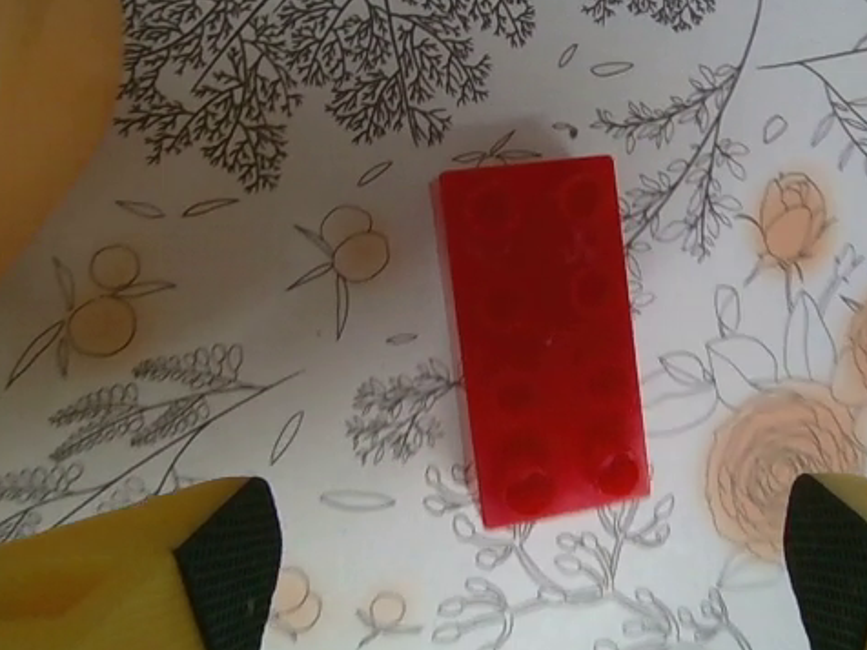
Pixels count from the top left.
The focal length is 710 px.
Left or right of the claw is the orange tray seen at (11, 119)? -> Left.
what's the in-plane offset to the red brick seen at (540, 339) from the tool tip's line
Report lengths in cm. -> Right: 0.2 cm and up: 0.3 cm.
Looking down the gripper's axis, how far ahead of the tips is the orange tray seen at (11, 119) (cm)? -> 0.6 cm.
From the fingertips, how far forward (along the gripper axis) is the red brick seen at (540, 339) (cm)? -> 3.6 cm.
